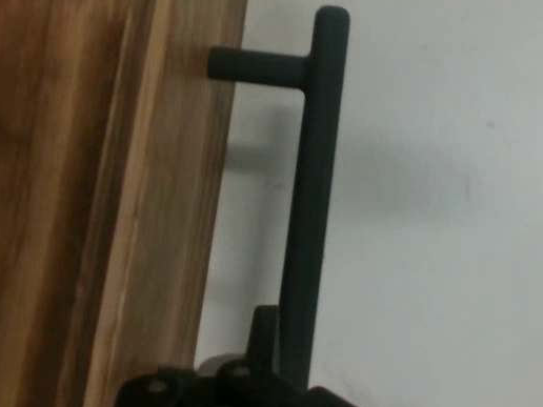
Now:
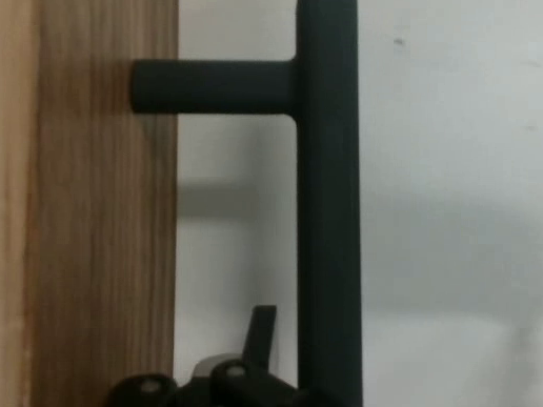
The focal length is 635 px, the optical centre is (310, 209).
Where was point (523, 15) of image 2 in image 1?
out of view
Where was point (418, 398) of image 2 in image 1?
out of view
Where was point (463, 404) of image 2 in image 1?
out of view
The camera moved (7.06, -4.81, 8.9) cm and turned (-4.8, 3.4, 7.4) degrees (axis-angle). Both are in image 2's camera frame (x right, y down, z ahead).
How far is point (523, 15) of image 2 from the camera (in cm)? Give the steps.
Match in image 1: out of view, so can't triangulate
Depth by eye ≈ 23.0 cm
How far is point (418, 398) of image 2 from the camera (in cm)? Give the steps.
Match in image 1: out of view, so can't triangulate
Depth by eye ≈ 22.3 cm
